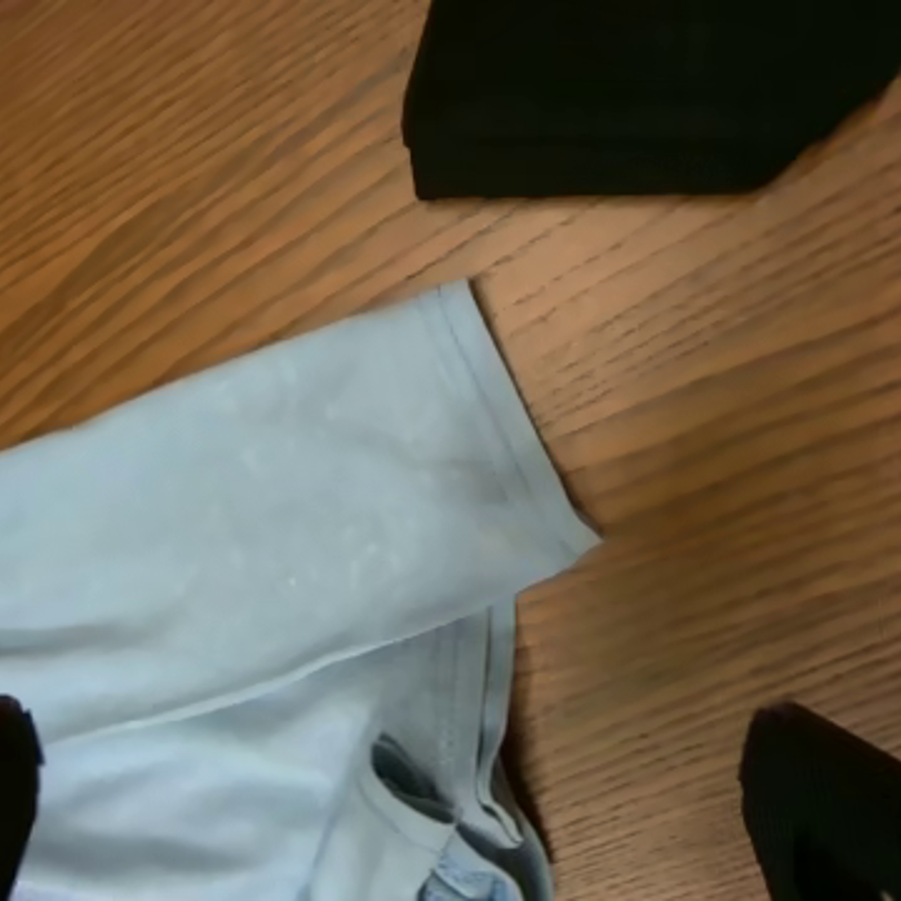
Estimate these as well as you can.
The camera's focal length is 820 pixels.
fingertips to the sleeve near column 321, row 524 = 162 mm
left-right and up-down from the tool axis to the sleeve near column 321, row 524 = left: 22 mm, down: 57 mm
